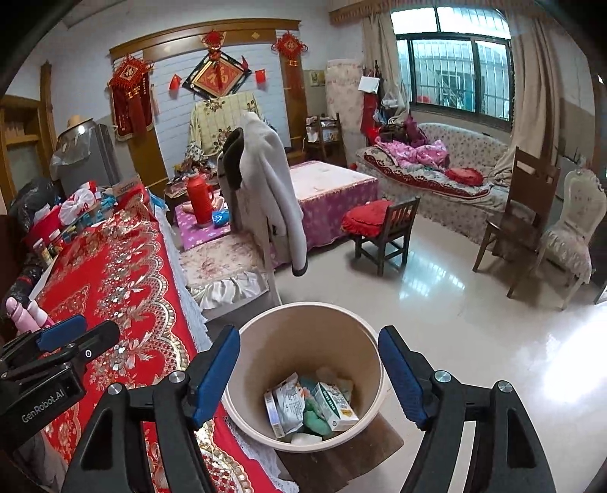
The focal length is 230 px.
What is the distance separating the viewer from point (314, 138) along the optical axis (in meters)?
2.964

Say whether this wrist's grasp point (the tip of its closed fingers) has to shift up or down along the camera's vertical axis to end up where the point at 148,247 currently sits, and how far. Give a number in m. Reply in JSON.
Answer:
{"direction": "up", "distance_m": 0.106}

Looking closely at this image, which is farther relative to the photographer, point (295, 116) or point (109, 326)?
point (295, 116)

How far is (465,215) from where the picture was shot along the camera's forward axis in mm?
1650

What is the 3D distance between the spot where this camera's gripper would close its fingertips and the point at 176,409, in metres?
0.083

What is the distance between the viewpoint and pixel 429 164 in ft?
6.481

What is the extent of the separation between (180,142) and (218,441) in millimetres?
3000

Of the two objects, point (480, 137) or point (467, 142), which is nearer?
point (480, 137)

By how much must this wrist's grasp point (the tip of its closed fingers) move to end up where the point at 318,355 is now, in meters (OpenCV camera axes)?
(0.030, 0.159, 0.380)

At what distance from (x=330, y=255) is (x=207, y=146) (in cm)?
203.6

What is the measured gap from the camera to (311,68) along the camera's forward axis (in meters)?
2.533

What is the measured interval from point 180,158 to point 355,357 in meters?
2.920

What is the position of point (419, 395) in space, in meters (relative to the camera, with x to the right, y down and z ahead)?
(0.043, 0.047, 0.071)

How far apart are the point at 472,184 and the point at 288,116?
2.545 metres

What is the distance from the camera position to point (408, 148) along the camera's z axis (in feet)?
6.753

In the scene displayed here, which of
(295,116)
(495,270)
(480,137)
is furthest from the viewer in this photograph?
(295,116)

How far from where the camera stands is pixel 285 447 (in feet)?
0.778

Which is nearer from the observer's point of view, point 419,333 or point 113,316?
point 113,316

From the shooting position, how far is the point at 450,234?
1.806m

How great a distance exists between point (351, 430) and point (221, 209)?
1420 mm

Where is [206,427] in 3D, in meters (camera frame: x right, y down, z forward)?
(-0.123, 0.198, 0.226)

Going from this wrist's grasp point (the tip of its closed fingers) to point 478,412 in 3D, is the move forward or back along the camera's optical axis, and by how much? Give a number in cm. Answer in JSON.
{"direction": "back", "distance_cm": 7.1}

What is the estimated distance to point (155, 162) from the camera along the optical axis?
2.162 m

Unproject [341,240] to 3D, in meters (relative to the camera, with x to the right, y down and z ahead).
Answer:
(0.290, -0.234, 1.864)

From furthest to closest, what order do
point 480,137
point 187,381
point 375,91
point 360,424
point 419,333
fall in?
point 375,91 > point 480,137 > point 419,333 > point 360,424 > point 187,381

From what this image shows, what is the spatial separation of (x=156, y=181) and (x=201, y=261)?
6.970 feet

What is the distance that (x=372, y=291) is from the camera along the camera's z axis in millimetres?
1409
